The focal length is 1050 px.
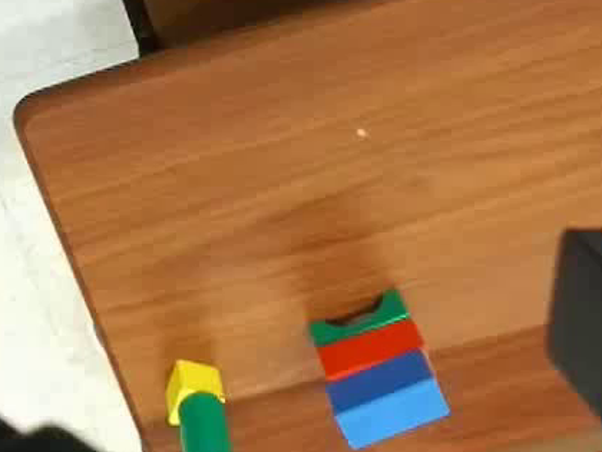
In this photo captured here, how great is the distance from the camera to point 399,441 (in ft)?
2.573

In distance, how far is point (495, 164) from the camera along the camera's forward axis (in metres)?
0.674

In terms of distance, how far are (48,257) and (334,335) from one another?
0.963m

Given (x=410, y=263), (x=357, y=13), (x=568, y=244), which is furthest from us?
(x=410, y=263)

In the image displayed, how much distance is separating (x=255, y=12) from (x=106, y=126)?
32.03 inches

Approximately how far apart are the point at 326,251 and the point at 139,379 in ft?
0.511

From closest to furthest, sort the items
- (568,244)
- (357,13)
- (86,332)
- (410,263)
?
(568,244)
(357,13)
(410,263)
(86,332)

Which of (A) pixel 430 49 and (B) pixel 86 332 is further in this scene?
(B) pixel 86 332

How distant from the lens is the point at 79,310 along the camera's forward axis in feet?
5.373

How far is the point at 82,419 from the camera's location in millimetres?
1741

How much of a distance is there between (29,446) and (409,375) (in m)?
0.581

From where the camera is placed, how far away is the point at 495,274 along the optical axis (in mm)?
717

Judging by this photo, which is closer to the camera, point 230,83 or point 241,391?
point 230,83

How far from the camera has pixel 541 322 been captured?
0.743 meters

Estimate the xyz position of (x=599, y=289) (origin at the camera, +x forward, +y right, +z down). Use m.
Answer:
(0.159, 0.041, 0.008)

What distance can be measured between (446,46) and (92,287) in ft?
0.866

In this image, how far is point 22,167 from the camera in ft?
4.899

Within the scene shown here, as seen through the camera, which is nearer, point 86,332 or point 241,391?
point 241,391

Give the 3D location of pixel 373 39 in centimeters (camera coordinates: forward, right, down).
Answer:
(61.8, 4.0, -10.7)

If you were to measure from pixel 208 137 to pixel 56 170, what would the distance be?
0.311 ft

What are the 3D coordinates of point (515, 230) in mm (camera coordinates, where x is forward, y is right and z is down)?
(701, 131, 1)

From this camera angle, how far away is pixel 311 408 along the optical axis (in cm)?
75.3

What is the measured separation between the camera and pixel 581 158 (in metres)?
0.682
